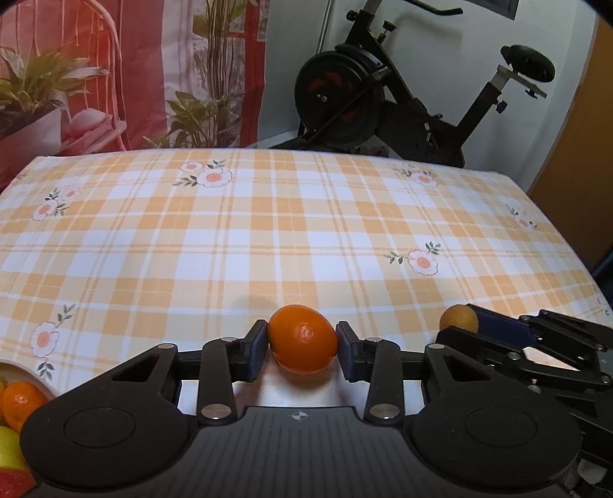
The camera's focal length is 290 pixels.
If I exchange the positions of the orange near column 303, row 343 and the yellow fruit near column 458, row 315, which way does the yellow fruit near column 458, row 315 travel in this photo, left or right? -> Left
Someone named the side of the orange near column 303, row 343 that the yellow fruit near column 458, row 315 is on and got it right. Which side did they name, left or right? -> Right
